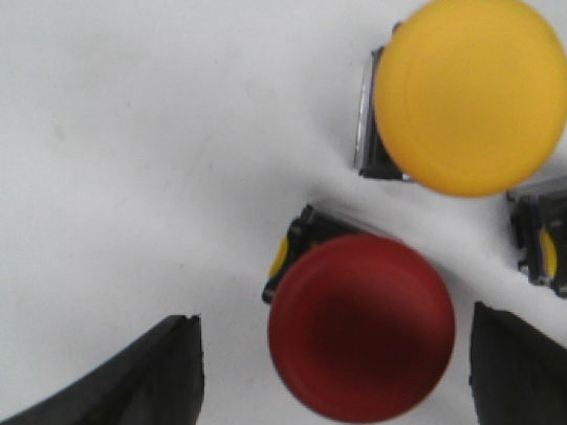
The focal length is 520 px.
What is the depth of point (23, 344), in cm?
17.4
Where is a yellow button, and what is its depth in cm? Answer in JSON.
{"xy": [474, 96], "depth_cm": 9.9}
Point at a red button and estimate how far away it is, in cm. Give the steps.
Location: (362, 328)
Endpoints: (325, 417), (398, 242)
Apparent size = √((398 − 325)² + (417 − 242)²) = 190 px
Actual size ≈ 3.9 cm
Distance from the camera = focal length × actual size / apparent size = 520 × 3.9 / 190 = 10.7 cm
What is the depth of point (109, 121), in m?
0.167
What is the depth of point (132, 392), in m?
0.080
